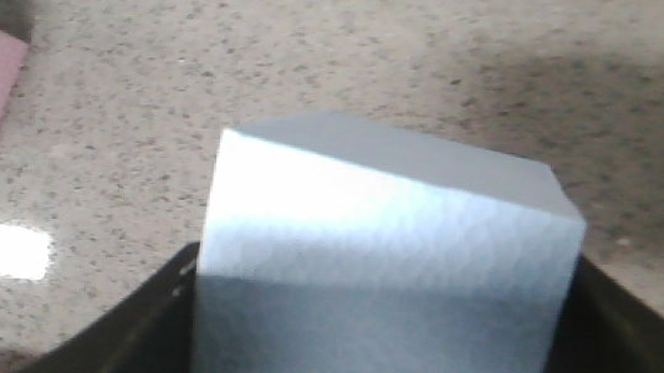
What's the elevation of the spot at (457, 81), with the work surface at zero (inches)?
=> 0.0 in.
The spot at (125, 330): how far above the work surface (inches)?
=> 6.6 in.
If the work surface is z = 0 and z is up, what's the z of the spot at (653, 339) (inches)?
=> 6.0 in.
